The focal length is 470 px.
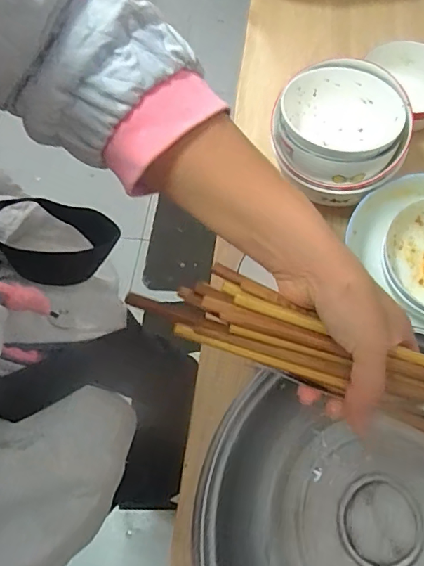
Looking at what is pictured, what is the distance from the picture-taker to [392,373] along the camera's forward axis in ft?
0.92

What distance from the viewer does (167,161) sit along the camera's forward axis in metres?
0.26

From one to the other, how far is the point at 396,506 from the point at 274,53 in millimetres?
607

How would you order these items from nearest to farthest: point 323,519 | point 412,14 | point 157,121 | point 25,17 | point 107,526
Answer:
1. point 25,17
2. point 157,121
3. point 323,519
4. point 412,14
5. point 107,526

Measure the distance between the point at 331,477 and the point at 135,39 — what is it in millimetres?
373

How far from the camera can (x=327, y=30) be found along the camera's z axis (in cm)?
68.9

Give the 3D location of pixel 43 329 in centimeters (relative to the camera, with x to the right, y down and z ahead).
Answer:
(-12.3, 3.1, 37.6)

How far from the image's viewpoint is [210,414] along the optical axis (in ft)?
1.63

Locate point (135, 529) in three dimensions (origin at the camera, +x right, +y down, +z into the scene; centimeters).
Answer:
(-16.0, 52.7, 113.9)

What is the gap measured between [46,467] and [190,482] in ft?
0.56

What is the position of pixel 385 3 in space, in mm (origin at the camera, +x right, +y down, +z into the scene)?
(273, -441, 669)

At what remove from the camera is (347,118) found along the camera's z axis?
1.648ft

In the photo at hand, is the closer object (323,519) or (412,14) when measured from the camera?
(323,519)

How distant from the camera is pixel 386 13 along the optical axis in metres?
0.67

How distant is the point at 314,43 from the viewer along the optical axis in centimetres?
68.8

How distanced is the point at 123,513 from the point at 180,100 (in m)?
1.10

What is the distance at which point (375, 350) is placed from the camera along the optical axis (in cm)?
26.2

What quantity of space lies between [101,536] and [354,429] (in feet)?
2.98

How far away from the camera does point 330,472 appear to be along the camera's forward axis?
0.42 meters

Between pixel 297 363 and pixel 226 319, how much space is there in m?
0.05

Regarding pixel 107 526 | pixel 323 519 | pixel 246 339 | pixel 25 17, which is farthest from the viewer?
pixel 107 526

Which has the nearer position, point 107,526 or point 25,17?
point 25,17

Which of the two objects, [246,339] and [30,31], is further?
[246,339]
